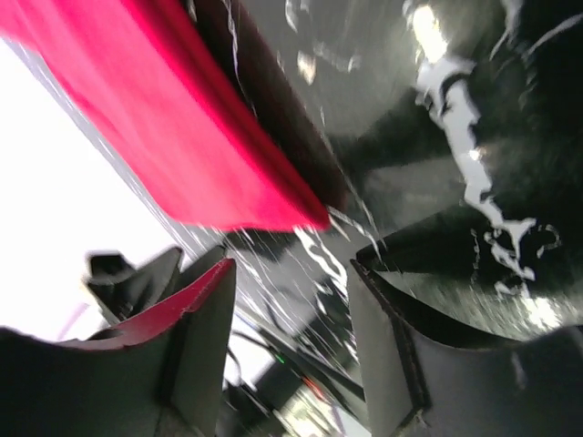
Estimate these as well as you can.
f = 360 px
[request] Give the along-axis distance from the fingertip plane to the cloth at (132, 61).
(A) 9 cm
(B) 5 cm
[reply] B
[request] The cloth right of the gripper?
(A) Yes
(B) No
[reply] B
